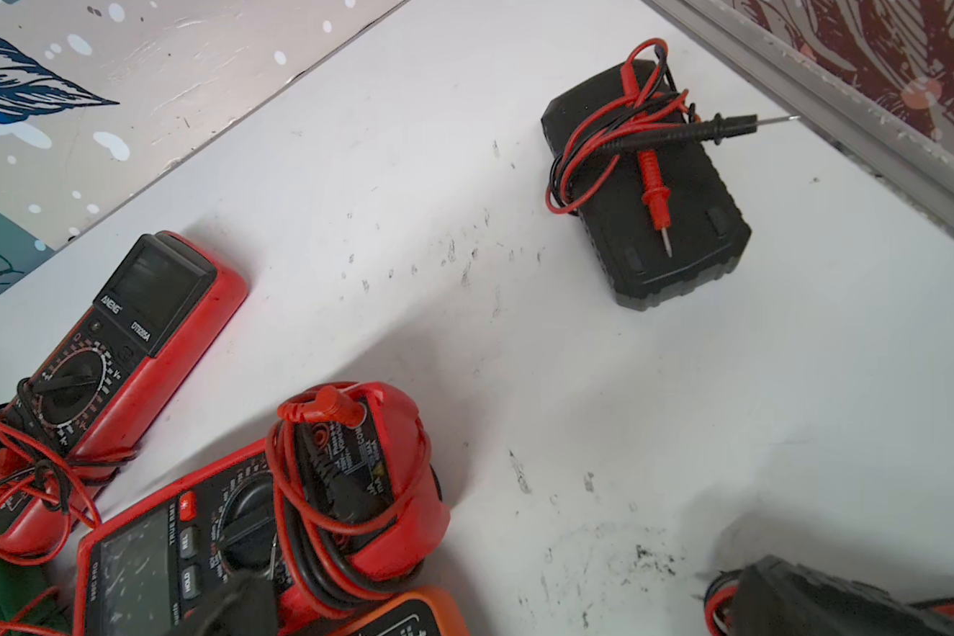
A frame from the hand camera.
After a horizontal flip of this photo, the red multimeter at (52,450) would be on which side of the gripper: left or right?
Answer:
right
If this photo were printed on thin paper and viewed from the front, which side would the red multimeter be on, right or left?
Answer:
left
